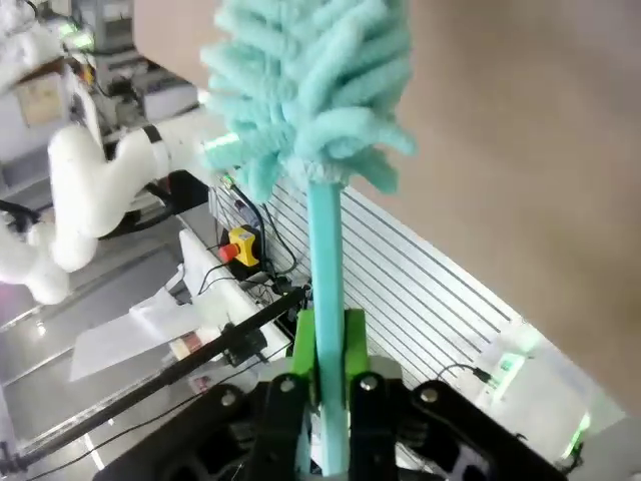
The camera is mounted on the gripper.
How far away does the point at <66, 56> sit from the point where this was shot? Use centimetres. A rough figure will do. About 153 centimetres from the camera.
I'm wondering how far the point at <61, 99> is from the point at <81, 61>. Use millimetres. They're about 1000 millimetres apart.
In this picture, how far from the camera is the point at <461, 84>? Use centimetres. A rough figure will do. The camera is 24 centimetres from the point at <461, 84>.
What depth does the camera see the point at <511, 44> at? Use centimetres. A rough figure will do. 19 centimetres, roughly.
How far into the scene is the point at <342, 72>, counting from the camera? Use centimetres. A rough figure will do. Looks like 9 centimetres.
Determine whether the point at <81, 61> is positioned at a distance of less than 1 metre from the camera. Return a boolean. False
